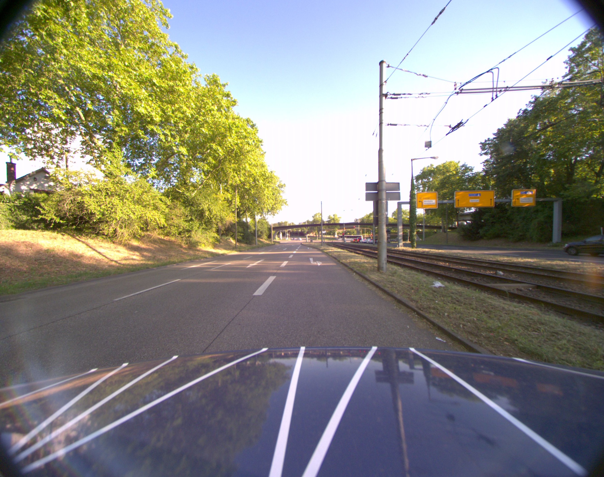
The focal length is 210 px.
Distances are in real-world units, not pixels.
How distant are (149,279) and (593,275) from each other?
17.8 metres

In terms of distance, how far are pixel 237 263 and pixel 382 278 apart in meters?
11.3

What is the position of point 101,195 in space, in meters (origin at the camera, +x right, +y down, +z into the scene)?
(-13.06, -2.94, 13.76)

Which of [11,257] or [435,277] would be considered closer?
[435,277]

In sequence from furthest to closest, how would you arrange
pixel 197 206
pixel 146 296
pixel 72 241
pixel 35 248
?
pixel 197 206
pixel 72 241
pixel 35 248
pixel 146 296

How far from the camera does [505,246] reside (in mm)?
30066

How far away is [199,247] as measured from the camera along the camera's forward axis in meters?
25.0

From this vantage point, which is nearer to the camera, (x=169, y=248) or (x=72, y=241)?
(x=72, y=241)

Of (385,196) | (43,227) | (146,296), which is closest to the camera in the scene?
(146,296)

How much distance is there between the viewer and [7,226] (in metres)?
14.5

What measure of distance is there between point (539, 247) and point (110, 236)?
43.9 m

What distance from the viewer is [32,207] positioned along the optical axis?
1556 cm

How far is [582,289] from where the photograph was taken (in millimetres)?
6338

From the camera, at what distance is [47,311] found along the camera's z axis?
5.47 m

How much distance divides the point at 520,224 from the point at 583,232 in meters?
6.36

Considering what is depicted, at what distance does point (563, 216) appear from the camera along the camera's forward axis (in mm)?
27041

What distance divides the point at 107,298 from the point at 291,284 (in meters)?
5.84

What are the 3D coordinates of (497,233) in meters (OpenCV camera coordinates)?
(31.21, -1.26, 34.03)

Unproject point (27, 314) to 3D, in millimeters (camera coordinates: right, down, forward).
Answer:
(-6926, 1838, 5328)

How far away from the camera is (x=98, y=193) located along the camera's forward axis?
588 inches

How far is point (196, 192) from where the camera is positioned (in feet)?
84.5

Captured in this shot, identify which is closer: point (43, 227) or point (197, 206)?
point (43, 227)

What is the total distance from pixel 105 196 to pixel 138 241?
15.9 feet
